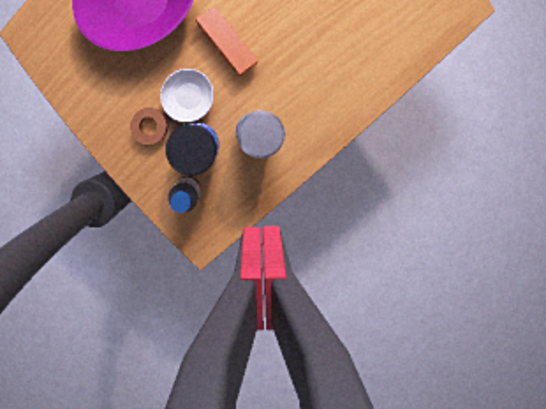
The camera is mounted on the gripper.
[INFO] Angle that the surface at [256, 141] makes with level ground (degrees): 1°
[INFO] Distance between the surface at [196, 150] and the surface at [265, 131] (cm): 9.9 cm
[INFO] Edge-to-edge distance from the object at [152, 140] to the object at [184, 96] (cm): 1.0 cm
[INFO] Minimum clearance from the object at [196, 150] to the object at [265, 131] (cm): 3.1 cm
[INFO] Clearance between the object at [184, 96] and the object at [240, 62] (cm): 4.4 cm
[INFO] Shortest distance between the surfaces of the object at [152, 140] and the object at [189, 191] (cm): 7.4 cm
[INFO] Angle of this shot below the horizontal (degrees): 74°
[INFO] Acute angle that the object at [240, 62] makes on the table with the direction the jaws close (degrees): 55°
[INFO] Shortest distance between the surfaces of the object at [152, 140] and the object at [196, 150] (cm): 2.1 cm
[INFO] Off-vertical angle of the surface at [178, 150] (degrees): 89°
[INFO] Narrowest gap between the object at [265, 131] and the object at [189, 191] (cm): 9.8 cm
